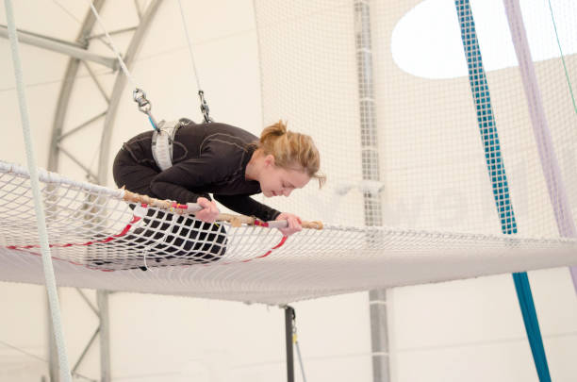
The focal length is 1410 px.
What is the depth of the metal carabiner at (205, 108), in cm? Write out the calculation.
Endpoints: (199, 89), (208, 122)
Real span ≈ 13.2 cm
Apparent span = √((208 − 199)² + (122 − 89)²) = 34 px
Depth = focal length × real span ÷ apparent span = 1410 × 13.2 ÷ 34 = 547.4 cm
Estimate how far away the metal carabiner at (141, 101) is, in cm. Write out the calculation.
Endpoints: (135, 89), (149, 113)
Real span ≈ 10.2 cm
Apparent span = √((149 − 135)² + (113 − 89)²) = 28 px
Depth = focal length × real span ÷ apparent span = 1410 × 10.2 ÷ 28 = 513.6 cm
